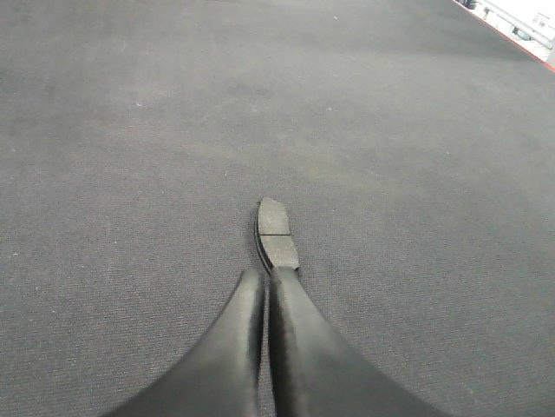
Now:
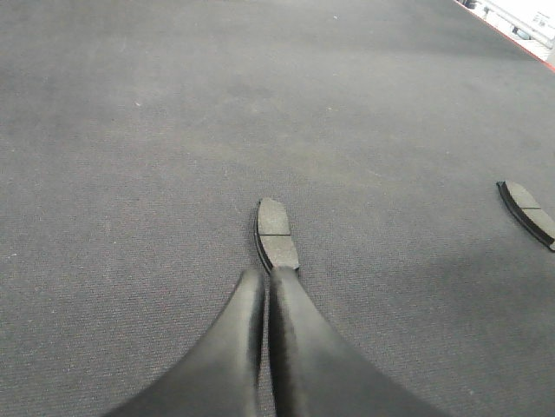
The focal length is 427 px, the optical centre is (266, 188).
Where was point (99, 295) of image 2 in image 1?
[99, 295]
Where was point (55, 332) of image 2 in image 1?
[56, 331]
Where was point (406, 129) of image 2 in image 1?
[406, 129]
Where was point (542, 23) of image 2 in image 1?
[542, 24]
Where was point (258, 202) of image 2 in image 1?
[258, 202]
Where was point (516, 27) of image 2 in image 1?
[516, 27]
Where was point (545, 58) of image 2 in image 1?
[545, 59]
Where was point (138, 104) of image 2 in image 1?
[138, 105]
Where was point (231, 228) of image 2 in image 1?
[232, 228]
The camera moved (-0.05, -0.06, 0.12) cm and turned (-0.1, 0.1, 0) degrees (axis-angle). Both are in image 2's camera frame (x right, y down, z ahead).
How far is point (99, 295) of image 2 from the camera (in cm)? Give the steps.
Match in image 1: (99, 295)
Lens distortion: small
Without the rotation = (99, 295) rotated by (0.1, -0.1, 0) degrees = (98, 294)
Parallax in x = 98 - 99 = -1 px, too small to triangulate
Estimated depth ≈ 35.4 cm
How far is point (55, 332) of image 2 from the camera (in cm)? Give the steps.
Match in image 1: (56, 331)
Lens distortion: small
Without the rotation = (56, 331) rotated by (0.1, -0.1, 0) degrees = (55, 330)
Parallax in y = 330 - 332 = -2 px, too small to triangulate
Estimated depth ≈ 32.5 cm
